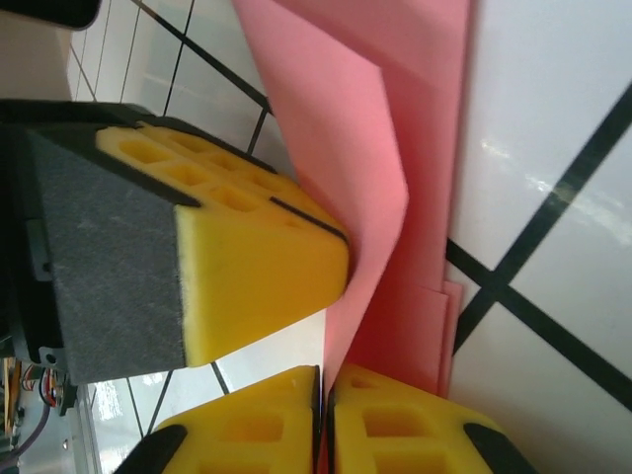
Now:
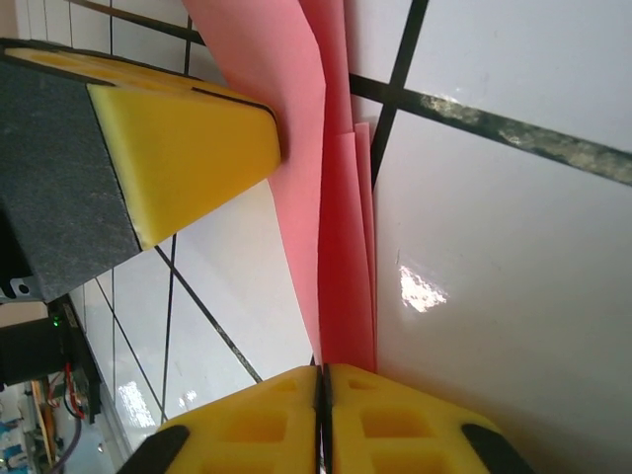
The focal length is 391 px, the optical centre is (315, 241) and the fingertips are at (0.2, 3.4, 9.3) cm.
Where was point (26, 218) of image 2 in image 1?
[75, 306]
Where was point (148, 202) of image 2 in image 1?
[206, 326]
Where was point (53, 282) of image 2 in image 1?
[85, 370]
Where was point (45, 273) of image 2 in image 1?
[80, 359]
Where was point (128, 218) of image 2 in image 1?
[181, 335]
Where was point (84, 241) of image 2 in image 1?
[128, 342]
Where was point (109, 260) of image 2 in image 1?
[149, 366]
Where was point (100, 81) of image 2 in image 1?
[187, 198]
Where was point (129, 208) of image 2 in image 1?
[185, 327]
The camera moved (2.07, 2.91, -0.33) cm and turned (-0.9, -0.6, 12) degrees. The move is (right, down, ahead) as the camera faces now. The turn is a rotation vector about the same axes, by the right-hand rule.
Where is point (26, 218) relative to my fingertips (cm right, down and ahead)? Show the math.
In image 1: (75, 306)
Lens distortion: small
With the camera's turn undone = (75, 306) rotated by (0.9, 0.6, -12) degrees = (99, 347)
Shift in y = 347 - 218 = 129 px
Pixels from centre = 347 - 241 = 106 px
Depth = (focal length * move down - pixels from centre * move ahead) / shift = (391 * 2.91 - 106 * (-0.33)) / 129 = (1137.81 - (-34.98)) / 129 = 1172.79 / 129 = 9.1 cm
Right of the camera = (x - centre x) * depth / focal length = (26 - 315) * 9.1 / 391 = -6.7 cm
Down from the camera = (y - centre y) * depth / focal length = (218 - 241) * 9.1 / 391 = -0.5 cm
From the fingertips = (right, down, depth) - fingertips = (-6.7, -0.5, 9.1) - (0.2, 3.4, 9.3) = (-6.9, -3.9, -0.2) cm
If I closed now, would that point be between the fingertips? no
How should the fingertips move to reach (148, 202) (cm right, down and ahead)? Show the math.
In image 1: (206, 326)
Lens distortion: small
With the camera's turn undone = (206, 326) rotated by (0.9, 0.6, -12) degrees = (230, 340)
Shift in y = 340 - 202 = 138 px
Pixels from centre = 340 - 241 = 99 px
Depth = (focal length * move down - pixels from centre * move ahead) / shift = (391 * 2.91 - 99 * (-0.33)) / 138 = (1137.81 - (-32.67)) / 138 = 1170.48 / 138 = 8.5 cm
Right of the camera = (x - centre x) * depth / focal length = (148 - 315) * 8.5 / 391 = -3.6 cm
Down from the camera = (y - centre y) * depth / focal length = (202 - 241) * 8.5 / 391 = -0.8 cm
From the fingertips = (right, down, depth) - fingertips = (-3.6, -0.8, 8.5) - (0.2, 3.4, 9.3) = (-3.8, -4.2, -0.8) cm
If I closed now, would that point be between the fingertips? no
